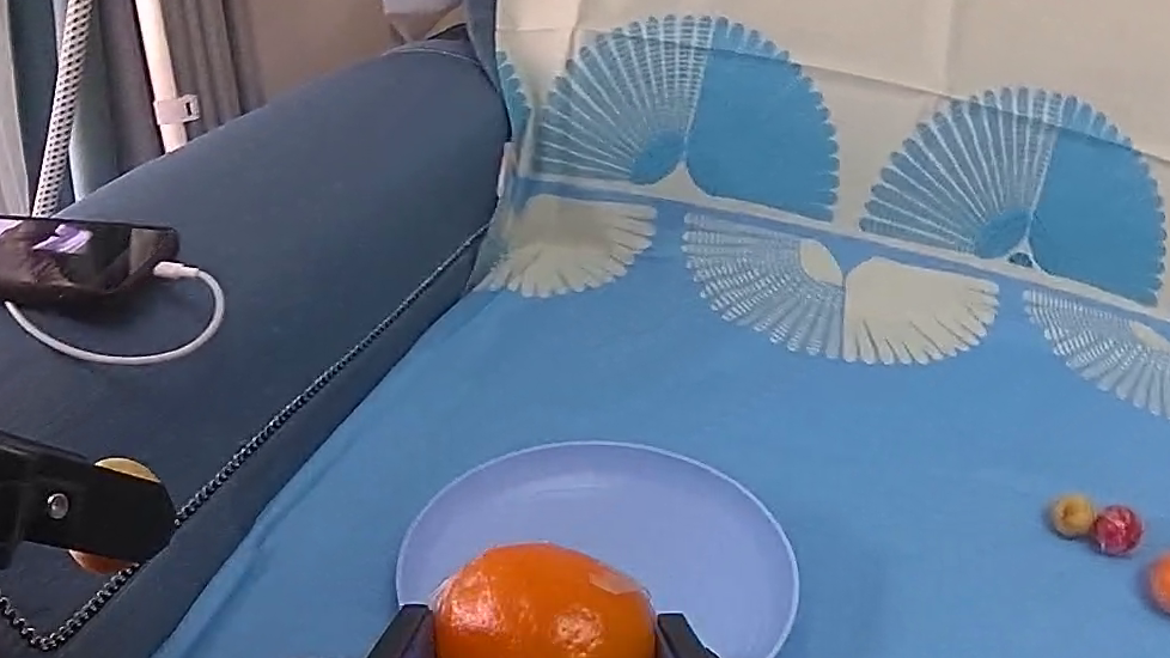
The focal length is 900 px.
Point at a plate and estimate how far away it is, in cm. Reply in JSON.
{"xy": [662, 518], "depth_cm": 48.8}
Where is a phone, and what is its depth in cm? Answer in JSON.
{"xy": [71, 264], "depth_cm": 40.6}
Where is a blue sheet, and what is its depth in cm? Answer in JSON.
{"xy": [854, 443], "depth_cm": 55.3}
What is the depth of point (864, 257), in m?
0.718
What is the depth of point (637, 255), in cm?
75.5
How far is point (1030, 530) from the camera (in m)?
0.476
